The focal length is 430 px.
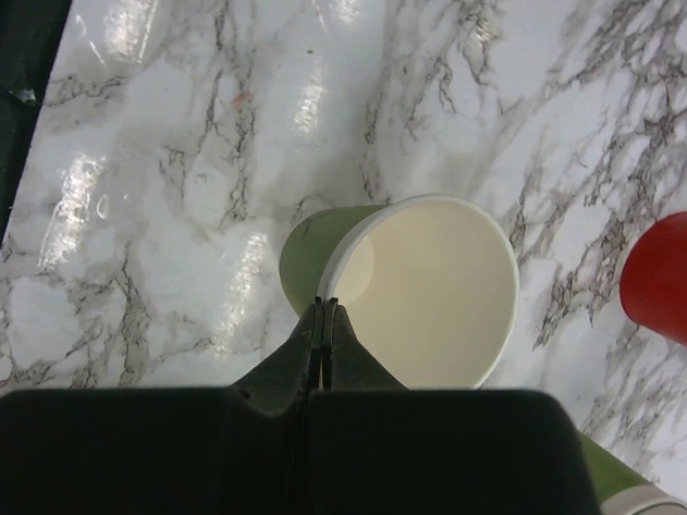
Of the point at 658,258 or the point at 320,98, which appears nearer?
the point at 320,98

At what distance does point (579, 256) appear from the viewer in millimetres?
339

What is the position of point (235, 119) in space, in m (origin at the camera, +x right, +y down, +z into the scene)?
(-0.063, -0.080, 0.248)

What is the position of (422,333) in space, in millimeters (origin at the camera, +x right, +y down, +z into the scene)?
(39, 37, 208)

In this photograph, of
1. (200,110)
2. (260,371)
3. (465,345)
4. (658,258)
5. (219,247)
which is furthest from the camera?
(658,258)

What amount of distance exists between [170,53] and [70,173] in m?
0.086

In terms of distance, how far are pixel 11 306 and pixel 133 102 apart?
0.139 metres

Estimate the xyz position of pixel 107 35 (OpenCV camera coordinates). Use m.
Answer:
(-0.123, -0.116, 0.221)

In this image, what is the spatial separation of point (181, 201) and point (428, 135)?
0.161 m

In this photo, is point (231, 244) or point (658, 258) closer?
point (231, 244)

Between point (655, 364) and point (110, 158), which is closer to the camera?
point (110, 158)

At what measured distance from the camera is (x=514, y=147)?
0.974 feet

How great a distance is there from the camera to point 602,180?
323 mm

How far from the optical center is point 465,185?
0.972ft

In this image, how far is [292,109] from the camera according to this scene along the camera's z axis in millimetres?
254

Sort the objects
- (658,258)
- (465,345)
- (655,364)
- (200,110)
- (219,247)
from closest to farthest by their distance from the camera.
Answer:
(465,345) → (200,110) → (219,247) → (658,258) → (655,364)

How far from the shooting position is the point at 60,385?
26.7 cm

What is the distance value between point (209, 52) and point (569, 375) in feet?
1.237

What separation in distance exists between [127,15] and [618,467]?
0.433 meters

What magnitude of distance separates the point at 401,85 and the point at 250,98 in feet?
0.304

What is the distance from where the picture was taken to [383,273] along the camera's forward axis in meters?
0.231

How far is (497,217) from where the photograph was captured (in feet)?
1.018

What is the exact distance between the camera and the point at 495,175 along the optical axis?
0.984 ft
